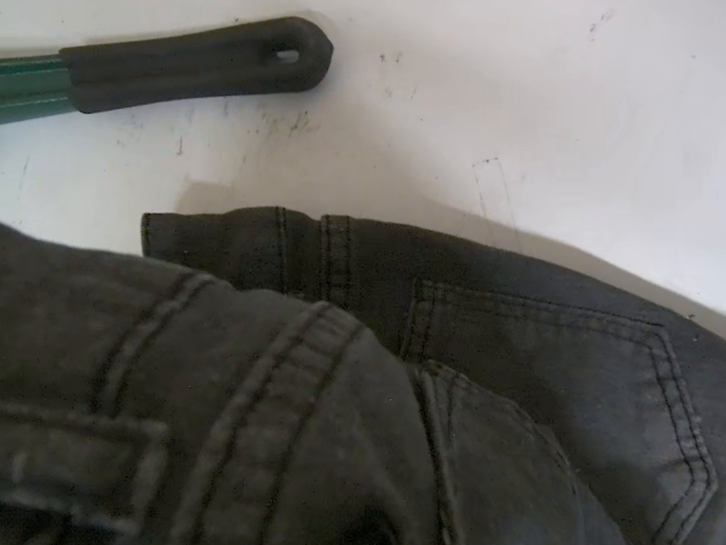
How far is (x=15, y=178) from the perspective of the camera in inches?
9.39

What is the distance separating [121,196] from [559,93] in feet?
0.638

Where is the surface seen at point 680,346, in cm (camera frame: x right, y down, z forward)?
(13.6, 3.0, 20.5)

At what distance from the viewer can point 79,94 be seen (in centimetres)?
22.5

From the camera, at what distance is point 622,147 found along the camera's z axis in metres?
0.219

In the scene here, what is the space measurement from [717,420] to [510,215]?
0.397 ft

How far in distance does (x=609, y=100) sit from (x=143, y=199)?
206 millimetres

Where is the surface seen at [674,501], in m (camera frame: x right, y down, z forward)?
(0.132, 0.090, 0.198)

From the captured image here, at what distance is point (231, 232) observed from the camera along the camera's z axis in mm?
205

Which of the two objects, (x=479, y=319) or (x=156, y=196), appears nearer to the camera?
(x=479, y=319)

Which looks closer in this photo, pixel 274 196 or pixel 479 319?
pixel 479 319

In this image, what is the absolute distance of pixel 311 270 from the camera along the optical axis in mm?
206

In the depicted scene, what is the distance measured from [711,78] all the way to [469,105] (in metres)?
0.106

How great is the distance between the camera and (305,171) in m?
0.230

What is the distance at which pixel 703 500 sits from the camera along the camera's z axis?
19.8cm

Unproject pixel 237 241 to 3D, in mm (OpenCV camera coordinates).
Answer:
(-47, -10, 204)

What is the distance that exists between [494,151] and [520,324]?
72 mm

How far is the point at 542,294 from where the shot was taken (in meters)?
0.207

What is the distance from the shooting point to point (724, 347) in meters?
0.206

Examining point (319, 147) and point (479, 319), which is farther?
point (319, 147)

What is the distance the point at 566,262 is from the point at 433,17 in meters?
0.114
